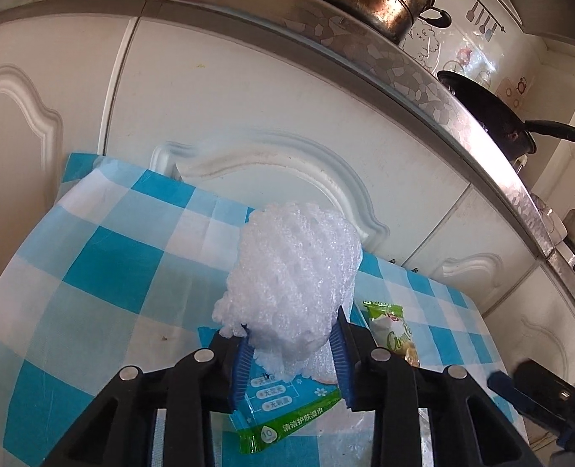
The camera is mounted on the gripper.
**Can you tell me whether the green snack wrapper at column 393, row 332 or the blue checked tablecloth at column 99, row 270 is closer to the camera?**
blue checked tablecloth

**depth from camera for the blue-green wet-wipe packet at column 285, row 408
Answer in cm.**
11.0

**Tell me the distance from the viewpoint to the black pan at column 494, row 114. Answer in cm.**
36.3

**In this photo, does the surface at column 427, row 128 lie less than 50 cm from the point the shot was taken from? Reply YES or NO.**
YES.

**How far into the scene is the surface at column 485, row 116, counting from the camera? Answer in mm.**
386

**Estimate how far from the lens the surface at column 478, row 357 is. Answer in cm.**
25.9

